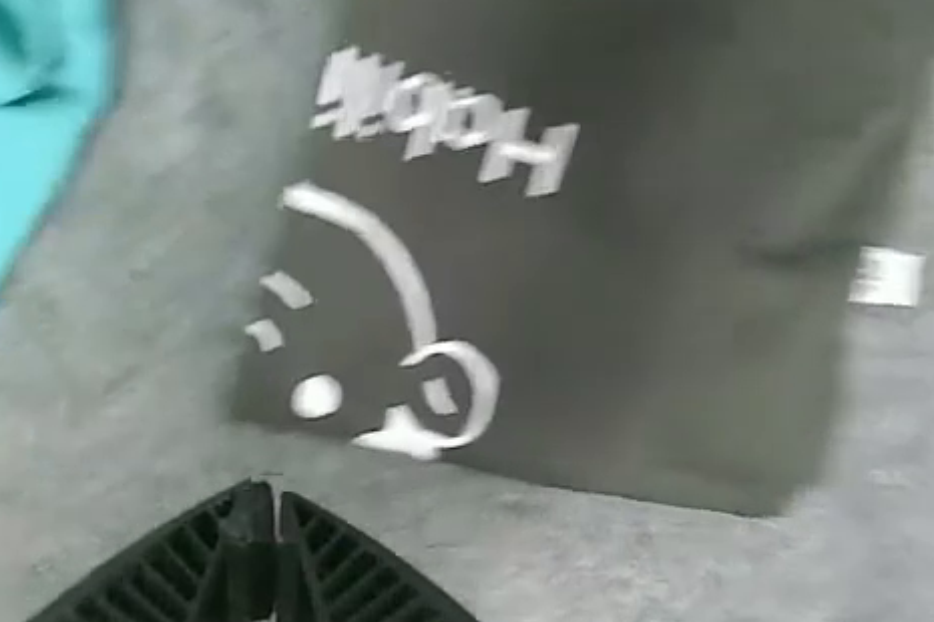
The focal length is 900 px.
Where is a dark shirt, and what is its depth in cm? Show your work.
Location: (619, 223)
Opposite edges: (309, 122), (893, 214)
Size in the image = √((893 - 309)² + (214 - 122)²) = 591 px
Real size ≈ 15.7 cm
Depth = focal length · real size / size in the image = 900 · 15.7 / 591 = 23.9 cm
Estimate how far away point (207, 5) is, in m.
0.233
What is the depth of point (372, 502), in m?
0.267
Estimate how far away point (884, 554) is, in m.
0.286
